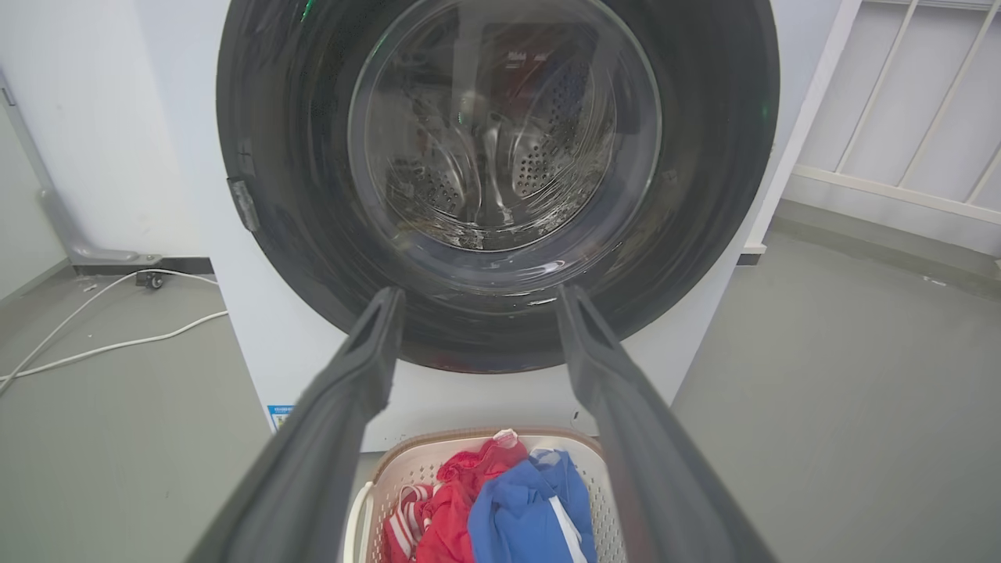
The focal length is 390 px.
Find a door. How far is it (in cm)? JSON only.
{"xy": [704, 157], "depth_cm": 36.4}
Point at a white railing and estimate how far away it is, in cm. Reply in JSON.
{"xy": [898, 187], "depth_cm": 139.8}
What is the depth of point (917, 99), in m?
1.264
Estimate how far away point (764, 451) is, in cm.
66.5
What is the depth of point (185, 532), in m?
0.501
